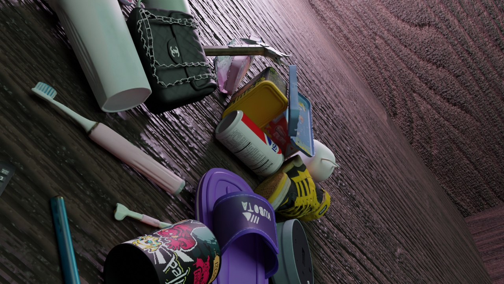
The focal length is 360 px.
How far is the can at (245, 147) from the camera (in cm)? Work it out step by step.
Endpoints: (222, 118), (276, 170)
True span ≈ 14.5 cm
Span in the image = sqrt((276 - 222)^2 + (170 - 118)^2) = 75 px
Distance from the camera = focal length * true span / span in the image = 360 * 14.5 / 75 = 69.6 cm
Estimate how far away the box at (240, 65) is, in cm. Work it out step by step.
Endpoints: (254, 35), (220, 91)
True span ≈ 15.4 cm
Span in the image = sqrt((254 - 220)^2 + (91 - 35)^2) = 66 px
Distance from the camera = focal length * true span / span in the image = 360 * 15.4 / 66 = 84.0 cm
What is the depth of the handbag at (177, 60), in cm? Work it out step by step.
Endpoints: (137, 6), (162, 113)
True span ≈ 17.1 cm
Span in the image = sqrt((162 - 137)^2 + (113 - 6)^2) = 110 px
Distance from the camera = focal length * true span / span in the image = 360 * 17.1 / 110 = 56.0 cm
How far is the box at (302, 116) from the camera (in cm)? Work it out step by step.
Endpoints: (296, 65), (301, 151)
True span ≈ 18.1 cm
Span in the image = sqrt((301 - 296)^2 + (151 - 65)^2) = 86 px
Distance from the camera = focal length * true span / span in the image = 360 * 18.1 / 86 = 75.8 cm
